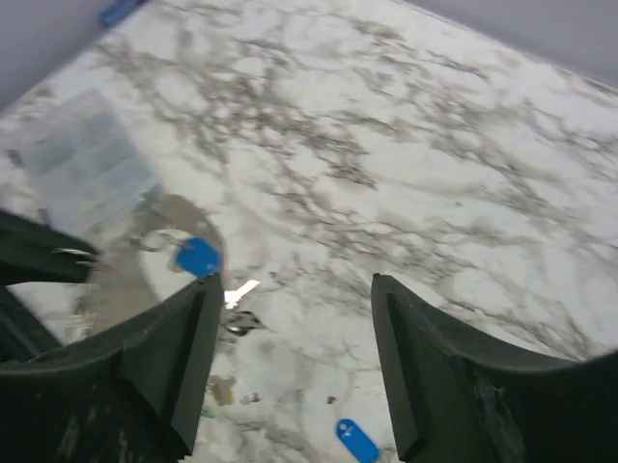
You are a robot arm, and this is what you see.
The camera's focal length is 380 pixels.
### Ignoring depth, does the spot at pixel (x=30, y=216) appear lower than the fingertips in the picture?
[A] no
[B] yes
A

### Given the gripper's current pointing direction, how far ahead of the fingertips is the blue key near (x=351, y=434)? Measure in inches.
0.3 in

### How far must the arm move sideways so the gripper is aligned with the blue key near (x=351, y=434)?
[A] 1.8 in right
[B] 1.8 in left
A

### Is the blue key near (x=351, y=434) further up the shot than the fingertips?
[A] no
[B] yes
A

